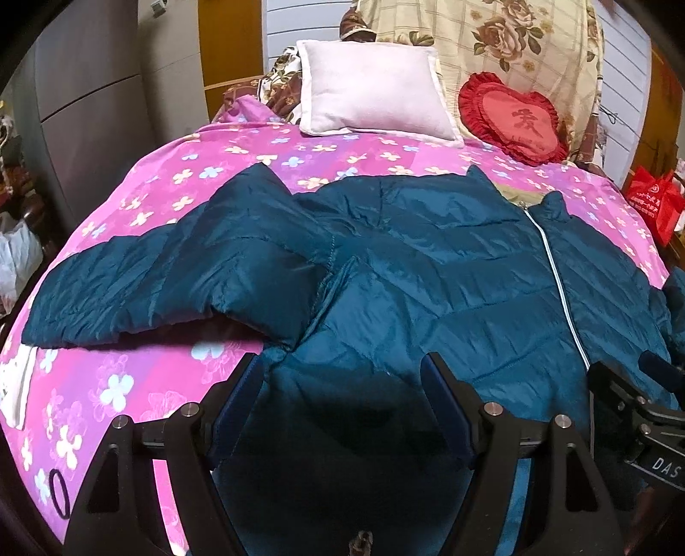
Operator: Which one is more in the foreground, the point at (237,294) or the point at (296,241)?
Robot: The point at (237,294), I think.
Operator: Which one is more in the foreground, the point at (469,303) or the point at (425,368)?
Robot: The point at (425,368), I think.
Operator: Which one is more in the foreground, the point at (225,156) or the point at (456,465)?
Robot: The point at (456,465), I think.
